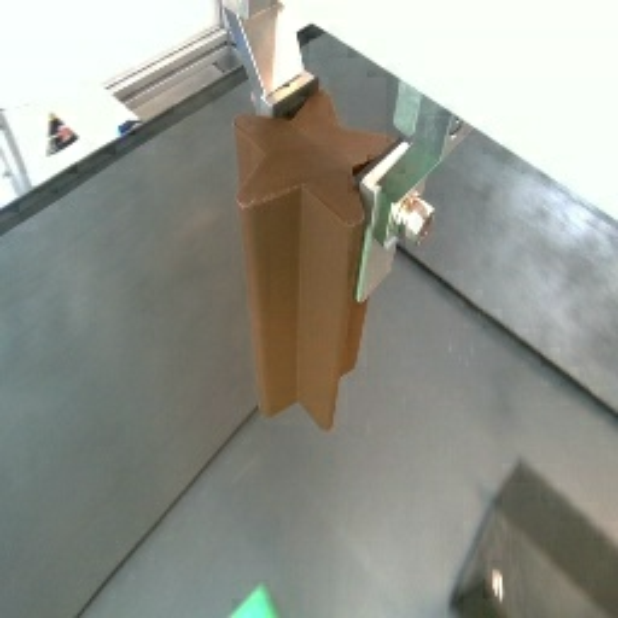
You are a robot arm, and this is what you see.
Question: I wonder if pixel (315, 88) is further away from the camera than pixel (117, 503).
Answer: no

Question: I wonder if pixel (136, 493) is further away from the camera than pixel (278, 264).
Answer: yes

Question: I wonder if pixel (245, 223) is further away from the camera than pixel (537, 573).
Answer: no

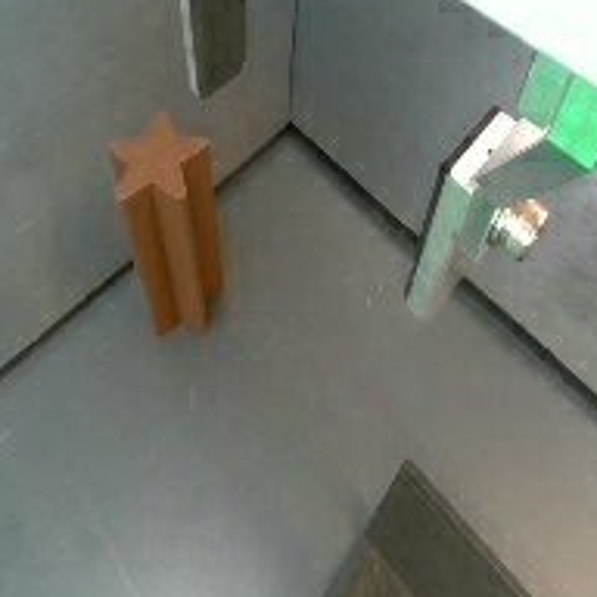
Question: I wonder if pixel (418, 542) is further away from the camera than pixel (368, 405).
Answer: no

Question: I wonder if pixel (573, 471) is further away from the camera than pixel (175, 32).
Answer: no

Question: I wonder if pixel (424, 520) is further away from the camera than pixel (191, 281).
Answer: no

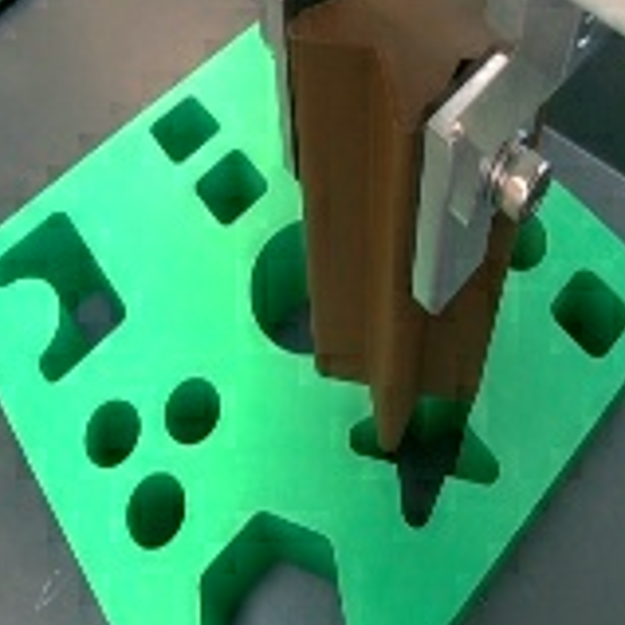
Question: I wonder if pixel (296, 497) is further away from the camera than pixel (410, 167).
Answer: yes

Question: I wonder if pixel (351, 265) is further away from the camera than pixel (548, 229).
Answer: no

Question: I wonder if pixel (520, 343) is further away from the camera than pixel (218, 100).
Answer: no

